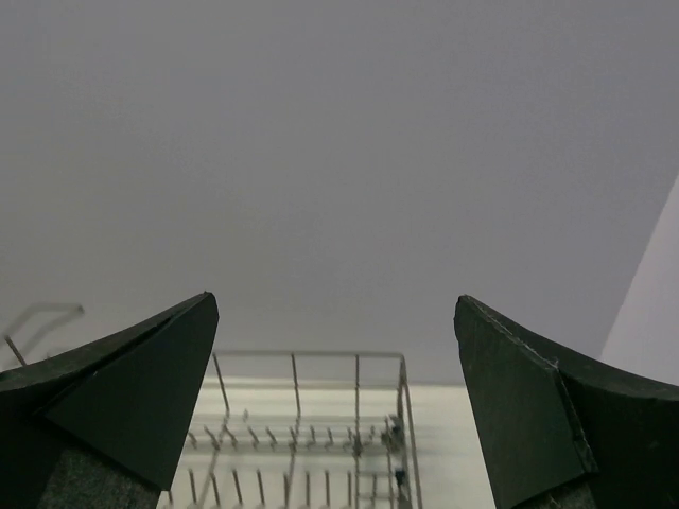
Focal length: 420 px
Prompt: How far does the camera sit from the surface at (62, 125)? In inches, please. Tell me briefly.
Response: Somewhere near 20 inches.

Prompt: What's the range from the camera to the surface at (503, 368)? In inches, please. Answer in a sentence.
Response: Its depth is about 4 inches.

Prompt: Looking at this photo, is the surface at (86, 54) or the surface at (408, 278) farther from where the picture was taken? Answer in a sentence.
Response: The farther one is the surface at (408, 278).

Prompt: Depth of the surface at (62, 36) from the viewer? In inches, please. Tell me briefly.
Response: Depth: 18 inches.

